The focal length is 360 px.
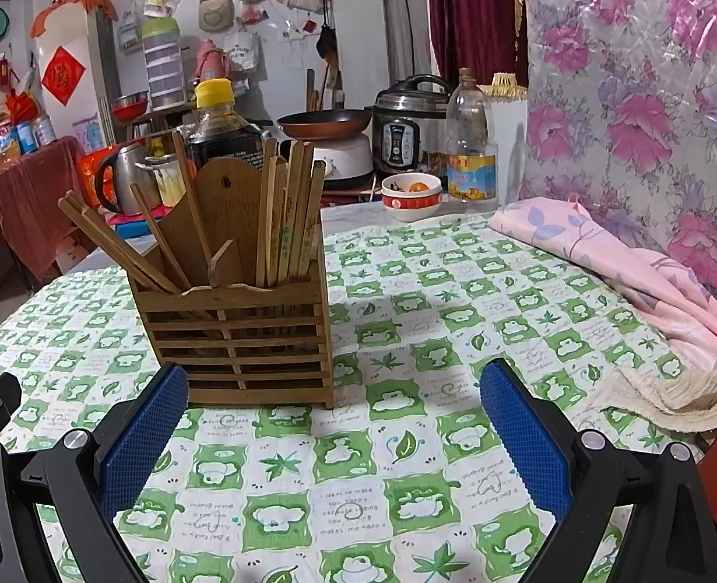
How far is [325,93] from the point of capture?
2044mm

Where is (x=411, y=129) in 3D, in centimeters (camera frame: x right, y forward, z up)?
(13.3, 80.5, 39.1)

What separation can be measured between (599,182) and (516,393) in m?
0.537

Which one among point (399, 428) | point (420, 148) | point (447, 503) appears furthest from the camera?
point (420, 148)

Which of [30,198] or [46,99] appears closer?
[30,198]

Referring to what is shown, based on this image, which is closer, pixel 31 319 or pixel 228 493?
pixel 228 493

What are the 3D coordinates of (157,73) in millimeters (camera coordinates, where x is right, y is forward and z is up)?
(-1176, 1579, 1271)

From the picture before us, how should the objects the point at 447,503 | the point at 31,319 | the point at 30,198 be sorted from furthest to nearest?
the point at 30,198 > the point at 31,319 > the point at 447,503

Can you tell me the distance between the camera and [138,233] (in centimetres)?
87.0

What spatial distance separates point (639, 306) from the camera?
0.342m

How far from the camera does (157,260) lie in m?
0.258

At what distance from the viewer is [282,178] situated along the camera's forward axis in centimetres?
17.0

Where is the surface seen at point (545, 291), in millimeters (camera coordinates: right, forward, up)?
(230, 398, -4)

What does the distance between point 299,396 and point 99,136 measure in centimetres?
243.5

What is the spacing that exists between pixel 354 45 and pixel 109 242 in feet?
7.061

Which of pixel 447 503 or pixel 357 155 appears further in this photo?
pixel 357 155

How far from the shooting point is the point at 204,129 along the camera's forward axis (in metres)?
0.260

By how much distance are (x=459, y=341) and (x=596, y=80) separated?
44.0 centimetres

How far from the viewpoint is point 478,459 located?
0.732 feet

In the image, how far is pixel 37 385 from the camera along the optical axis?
0.280 m

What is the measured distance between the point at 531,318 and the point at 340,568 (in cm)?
30.5

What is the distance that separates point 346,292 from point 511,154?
0.574 m

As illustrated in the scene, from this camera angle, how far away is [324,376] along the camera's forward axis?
26.9cm
